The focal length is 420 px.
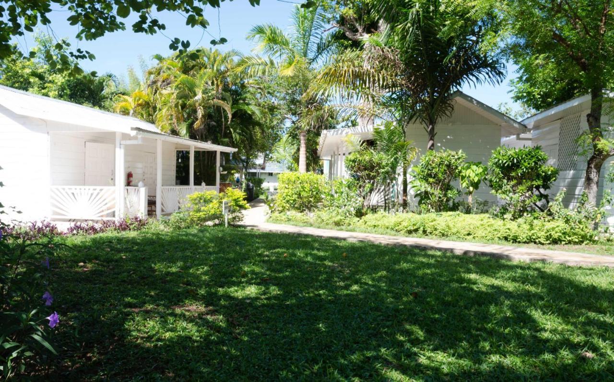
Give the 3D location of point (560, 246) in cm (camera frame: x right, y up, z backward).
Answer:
(533, -118, -875)

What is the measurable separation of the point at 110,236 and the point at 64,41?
4867 millimetres

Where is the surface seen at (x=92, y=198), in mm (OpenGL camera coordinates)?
(-6020, -209, -11664)

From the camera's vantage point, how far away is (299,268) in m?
6.18

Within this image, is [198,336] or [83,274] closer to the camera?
[198,336]

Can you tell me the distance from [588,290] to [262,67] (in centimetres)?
1655

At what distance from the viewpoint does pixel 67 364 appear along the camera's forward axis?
10.2ft

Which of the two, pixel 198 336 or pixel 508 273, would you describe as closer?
pixel 198 336

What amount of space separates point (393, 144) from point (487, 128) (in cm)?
384

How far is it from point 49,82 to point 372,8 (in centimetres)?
3032

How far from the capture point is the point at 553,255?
25.2ft

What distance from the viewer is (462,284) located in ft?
17.9

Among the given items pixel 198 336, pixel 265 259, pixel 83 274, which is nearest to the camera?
pixel 198 336

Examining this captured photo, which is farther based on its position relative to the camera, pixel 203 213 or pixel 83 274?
pixel 203 213

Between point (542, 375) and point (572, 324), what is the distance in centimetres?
122

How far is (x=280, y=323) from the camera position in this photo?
4082 mm

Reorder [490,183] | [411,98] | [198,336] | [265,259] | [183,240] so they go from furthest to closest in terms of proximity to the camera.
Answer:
[411,98] > [490,183] > [183,240] > [265,259] > [198,336]

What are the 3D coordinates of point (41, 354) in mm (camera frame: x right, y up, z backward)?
(-1549, -955, -2426)

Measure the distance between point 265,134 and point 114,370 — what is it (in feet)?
82.1

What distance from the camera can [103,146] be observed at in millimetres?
14078

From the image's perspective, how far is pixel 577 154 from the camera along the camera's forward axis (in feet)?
38.0

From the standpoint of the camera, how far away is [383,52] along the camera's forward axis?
12.6m

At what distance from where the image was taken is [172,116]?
21.2 m
